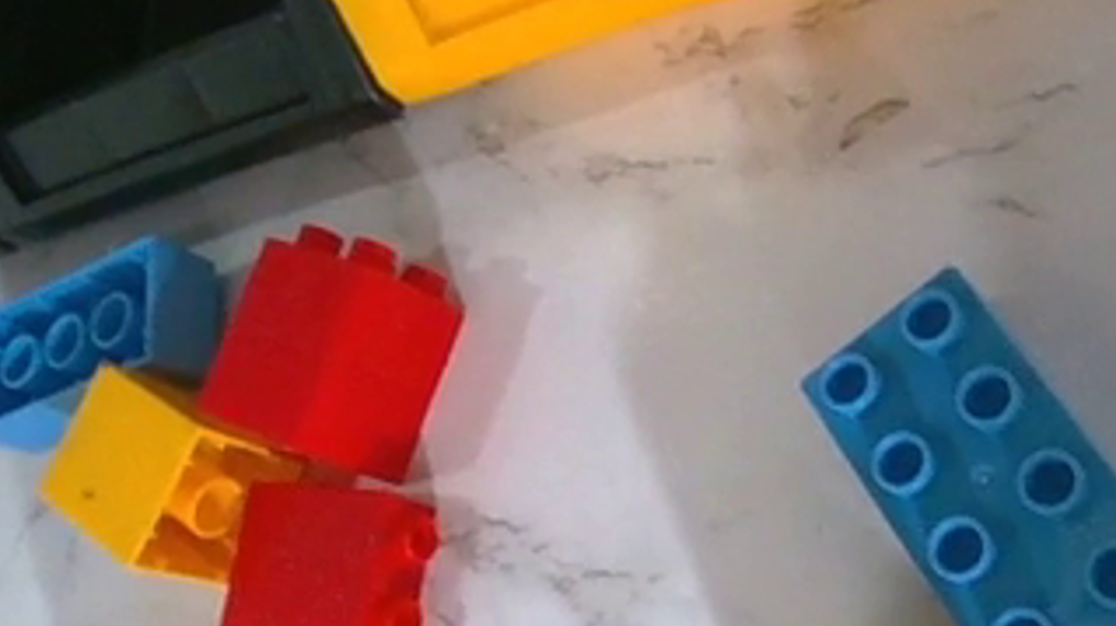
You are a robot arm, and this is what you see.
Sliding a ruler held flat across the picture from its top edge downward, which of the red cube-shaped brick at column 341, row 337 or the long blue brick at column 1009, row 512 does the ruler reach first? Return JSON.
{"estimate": "the red cube-shaped brick"}

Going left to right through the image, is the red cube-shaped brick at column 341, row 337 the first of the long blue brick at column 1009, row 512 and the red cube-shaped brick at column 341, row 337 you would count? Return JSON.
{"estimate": "yes"}

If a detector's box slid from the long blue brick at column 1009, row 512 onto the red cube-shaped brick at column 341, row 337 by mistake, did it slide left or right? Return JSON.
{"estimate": "left"}

